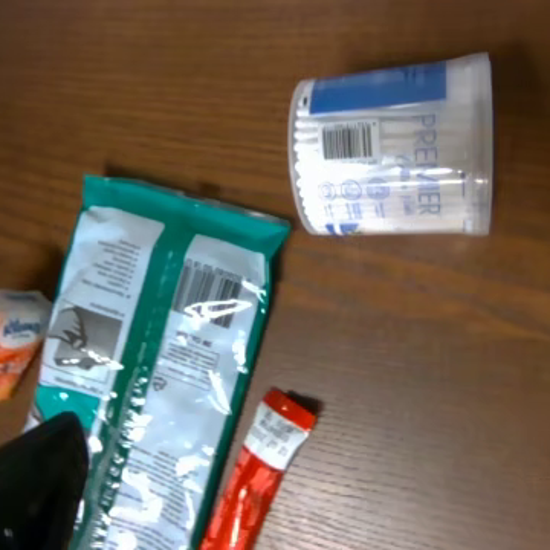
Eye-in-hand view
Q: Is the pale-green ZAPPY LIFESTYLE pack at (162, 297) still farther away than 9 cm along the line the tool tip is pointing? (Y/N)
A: Y
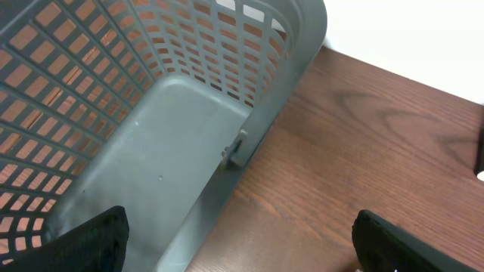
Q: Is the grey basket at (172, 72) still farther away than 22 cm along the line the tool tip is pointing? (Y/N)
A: Y
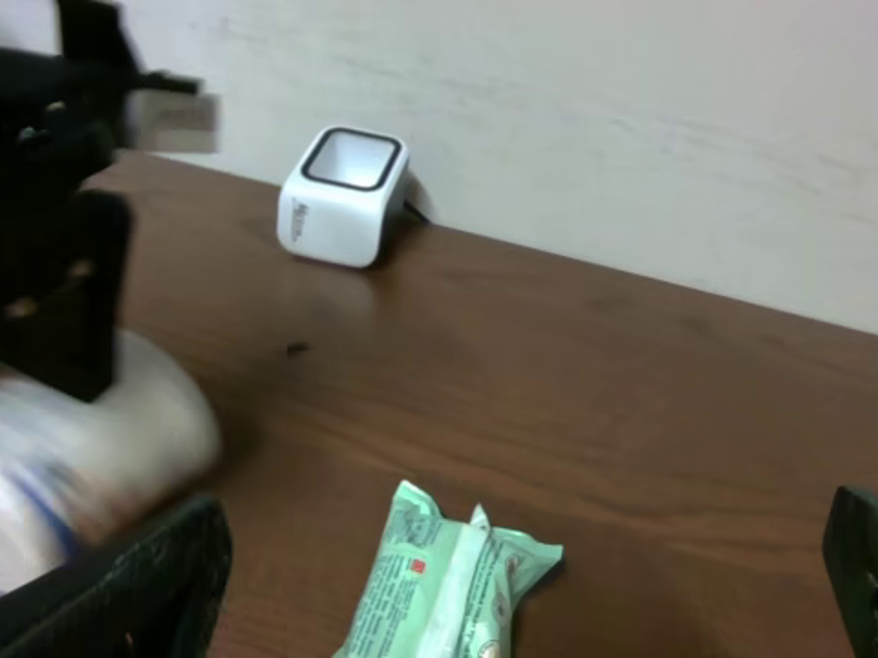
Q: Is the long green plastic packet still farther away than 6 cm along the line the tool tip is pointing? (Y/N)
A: Y
